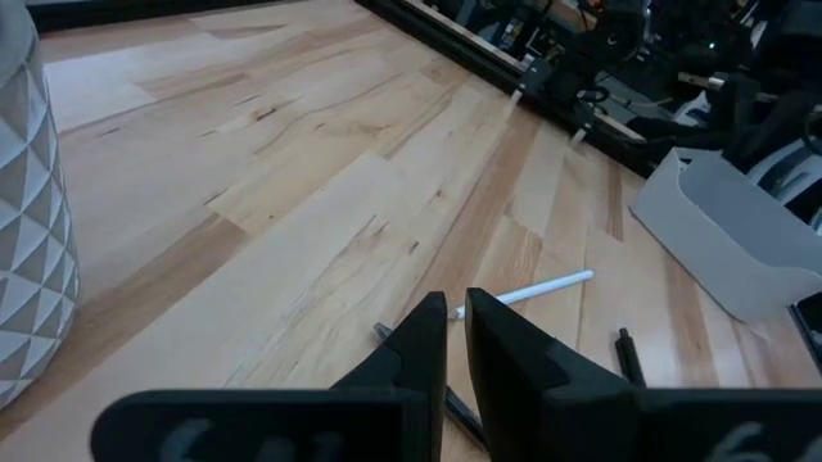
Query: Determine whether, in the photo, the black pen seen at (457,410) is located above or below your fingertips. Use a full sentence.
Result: In the photo, the black pen seen at (457,410) is below the fingertips.
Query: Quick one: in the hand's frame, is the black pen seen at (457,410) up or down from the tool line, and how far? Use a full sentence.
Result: In the tool frame, the vertical correction needed to align with the black pen seen at (457,410) is 4.2in down.
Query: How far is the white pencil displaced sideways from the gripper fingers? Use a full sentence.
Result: The side offset from the fingertips to the white pencil works out to 4.3in to the right.
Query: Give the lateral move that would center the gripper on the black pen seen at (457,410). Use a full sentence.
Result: The lateral shift required before the jaws line up with the black pen seen at (457,410) is 0.5in to the right.
